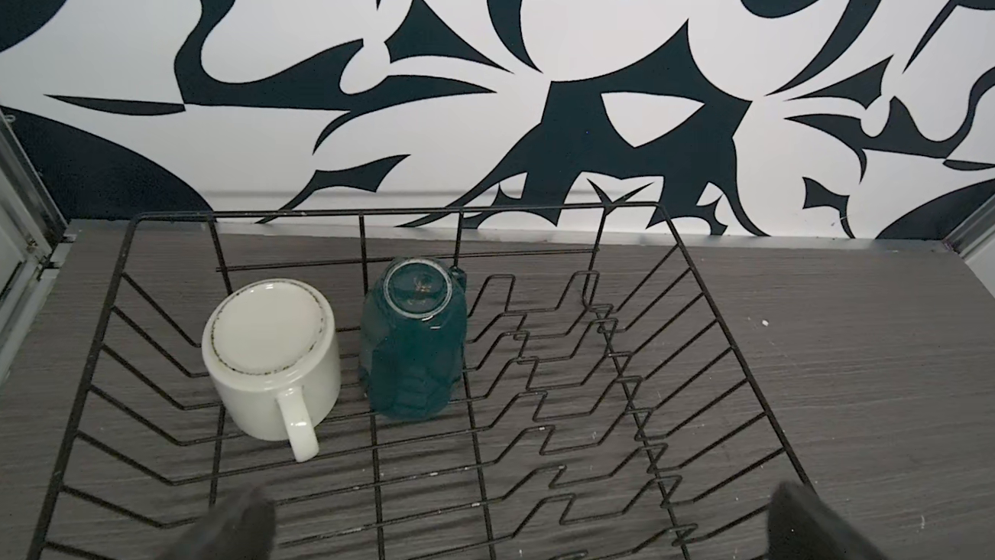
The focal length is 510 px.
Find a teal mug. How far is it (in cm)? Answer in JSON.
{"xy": [411, 356], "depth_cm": 34.7}
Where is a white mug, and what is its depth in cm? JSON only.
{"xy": [268, 344], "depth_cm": 33.8}
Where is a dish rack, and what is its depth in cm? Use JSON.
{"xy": [523, 548], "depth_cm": 38.6}
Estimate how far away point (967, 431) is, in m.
0.559
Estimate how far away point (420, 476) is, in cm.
40.0
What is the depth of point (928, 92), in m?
0.601
